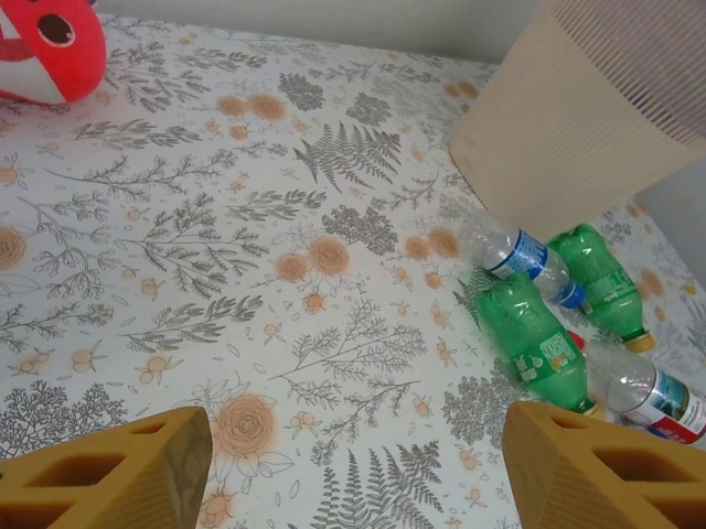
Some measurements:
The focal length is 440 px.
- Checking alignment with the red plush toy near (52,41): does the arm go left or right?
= left
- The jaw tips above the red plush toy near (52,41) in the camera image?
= no
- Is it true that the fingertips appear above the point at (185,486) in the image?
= yes
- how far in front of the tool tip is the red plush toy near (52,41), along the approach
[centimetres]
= 29.3
